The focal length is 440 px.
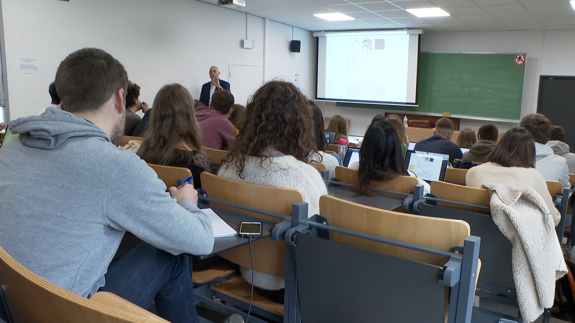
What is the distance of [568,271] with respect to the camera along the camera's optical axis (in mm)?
2510

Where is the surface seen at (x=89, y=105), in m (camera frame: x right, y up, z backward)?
(-0.59, 0.17, -1.29)

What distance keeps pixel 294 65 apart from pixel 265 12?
190 cm

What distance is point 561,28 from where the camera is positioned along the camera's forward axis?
7746mm

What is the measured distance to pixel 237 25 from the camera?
24.8ft

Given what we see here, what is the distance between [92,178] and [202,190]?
92 cm

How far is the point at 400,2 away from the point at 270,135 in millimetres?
4896

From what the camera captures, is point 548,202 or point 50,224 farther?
point 548,202

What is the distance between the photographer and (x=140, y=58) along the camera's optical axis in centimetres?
600

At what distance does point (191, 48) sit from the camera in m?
6.77

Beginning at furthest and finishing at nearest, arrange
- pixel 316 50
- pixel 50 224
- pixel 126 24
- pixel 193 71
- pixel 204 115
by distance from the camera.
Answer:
pixel 316 50 → pixel 193 71 → pixel 126 24 → pixel 204 115 → pixel 50 224

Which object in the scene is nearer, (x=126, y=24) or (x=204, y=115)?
(x=204, y=115)

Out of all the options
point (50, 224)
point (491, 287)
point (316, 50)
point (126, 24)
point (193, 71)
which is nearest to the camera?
point (50, 224)

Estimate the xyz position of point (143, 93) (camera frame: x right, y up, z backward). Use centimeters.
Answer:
(-203, 95, -613)

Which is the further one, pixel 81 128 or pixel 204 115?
pixel 204 115

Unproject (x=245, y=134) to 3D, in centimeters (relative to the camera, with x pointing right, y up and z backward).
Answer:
(-19, 13, -200)

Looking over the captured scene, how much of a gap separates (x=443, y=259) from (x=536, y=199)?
79 centimetres

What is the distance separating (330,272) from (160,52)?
5.59m

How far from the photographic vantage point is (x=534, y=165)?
2.55m

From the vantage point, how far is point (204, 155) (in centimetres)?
266

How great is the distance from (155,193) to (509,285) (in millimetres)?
1731

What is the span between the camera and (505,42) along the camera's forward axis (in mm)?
8273

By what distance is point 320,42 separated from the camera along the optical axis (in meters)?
9.60
